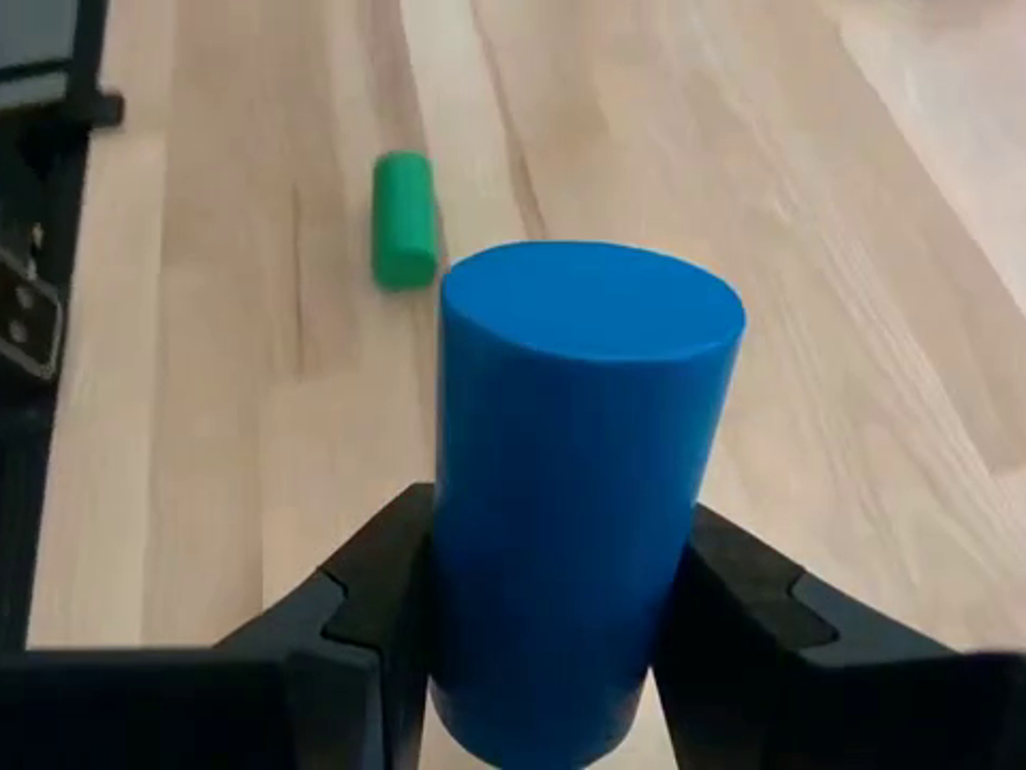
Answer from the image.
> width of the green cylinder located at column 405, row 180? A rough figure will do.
Roughly 28 mm.
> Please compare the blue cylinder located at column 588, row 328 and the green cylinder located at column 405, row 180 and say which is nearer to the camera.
The blue cylinder.
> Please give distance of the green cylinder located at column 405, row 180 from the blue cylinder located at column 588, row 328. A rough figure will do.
Roughly 276 mm.
